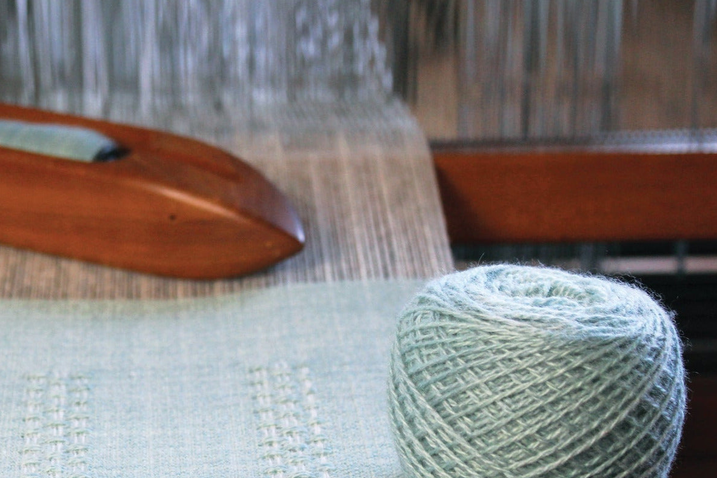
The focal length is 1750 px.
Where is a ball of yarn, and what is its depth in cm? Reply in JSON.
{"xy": [536, 398], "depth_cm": 45.2}
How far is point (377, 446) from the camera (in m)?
0.54
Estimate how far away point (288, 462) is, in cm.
53.5
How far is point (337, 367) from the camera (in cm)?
60.5
